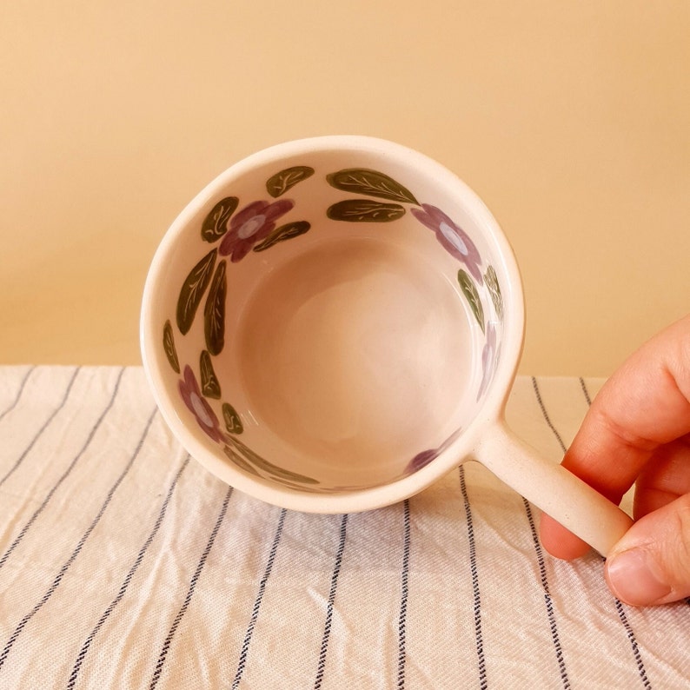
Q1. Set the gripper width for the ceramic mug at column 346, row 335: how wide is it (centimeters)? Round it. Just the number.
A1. 10

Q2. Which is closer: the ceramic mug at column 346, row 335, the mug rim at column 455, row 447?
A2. mug rim

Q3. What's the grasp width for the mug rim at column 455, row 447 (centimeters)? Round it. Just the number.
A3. 9

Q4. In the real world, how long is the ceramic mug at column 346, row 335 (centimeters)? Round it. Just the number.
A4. 15

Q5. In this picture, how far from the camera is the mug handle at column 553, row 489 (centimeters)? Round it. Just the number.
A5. 25

